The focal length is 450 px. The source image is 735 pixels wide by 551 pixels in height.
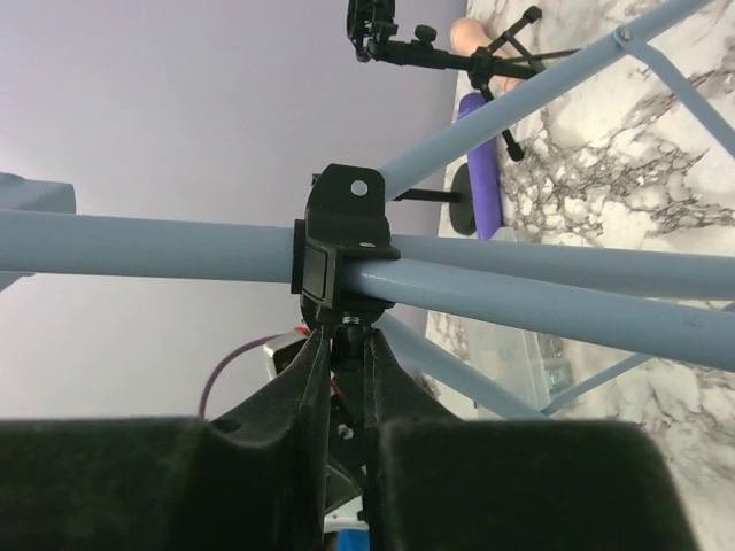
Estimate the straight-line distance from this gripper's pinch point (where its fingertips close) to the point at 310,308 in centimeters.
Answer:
1.8

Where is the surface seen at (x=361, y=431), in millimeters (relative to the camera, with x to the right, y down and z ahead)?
(-9, 140, 415)

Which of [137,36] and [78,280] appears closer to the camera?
[137,36]

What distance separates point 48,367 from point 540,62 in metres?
0.905

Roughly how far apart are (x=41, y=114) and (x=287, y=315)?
0.509 metres

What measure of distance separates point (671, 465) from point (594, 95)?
319mm

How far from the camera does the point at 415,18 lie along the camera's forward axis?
0.762m

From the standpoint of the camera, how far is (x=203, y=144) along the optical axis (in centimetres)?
75.4

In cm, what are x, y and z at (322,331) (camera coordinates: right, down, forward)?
(-1.5, 1.6, 13.9)

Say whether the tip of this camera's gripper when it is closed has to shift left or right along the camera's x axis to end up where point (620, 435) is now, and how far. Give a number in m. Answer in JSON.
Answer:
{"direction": "right", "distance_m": 0.024}

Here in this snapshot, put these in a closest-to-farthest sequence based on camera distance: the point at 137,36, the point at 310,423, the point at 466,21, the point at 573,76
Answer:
the point at 310,423 < the point at 573,76 < the point at 466,21 < the point at 137,36

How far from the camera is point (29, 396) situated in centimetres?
79.6

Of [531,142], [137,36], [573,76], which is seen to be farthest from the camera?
[137,36]

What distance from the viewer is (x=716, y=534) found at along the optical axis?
28.6 centimetres

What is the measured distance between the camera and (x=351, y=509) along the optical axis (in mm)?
628

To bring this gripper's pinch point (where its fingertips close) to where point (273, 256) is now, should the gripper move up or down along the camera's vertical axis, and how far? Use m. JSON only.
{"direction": "up", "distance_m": 0.026}

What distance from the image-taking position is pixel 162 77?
0.720 metres

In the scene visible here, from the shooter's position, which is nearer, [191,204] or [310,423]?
[310,423]

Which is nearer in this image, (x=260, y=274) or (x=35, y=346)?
(x=260, y=274)

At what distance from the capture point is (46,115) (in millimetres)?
701

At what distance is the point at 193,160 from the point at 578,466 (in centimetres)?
81.9

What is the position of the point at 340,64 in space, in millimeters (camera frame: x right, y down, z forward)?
(-52, -363, 760)

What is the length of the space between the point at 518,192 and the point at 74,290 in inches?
29.08

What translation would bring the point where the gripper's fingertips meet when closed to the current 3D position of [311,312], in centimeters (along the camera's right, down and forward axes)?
(-1.4, -0.8, 0.5)

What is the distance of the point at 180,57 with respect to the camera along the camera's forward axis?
0.717m

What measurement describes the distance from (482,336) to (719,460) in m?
0.293

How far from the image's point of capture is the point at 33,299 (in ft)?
2.497
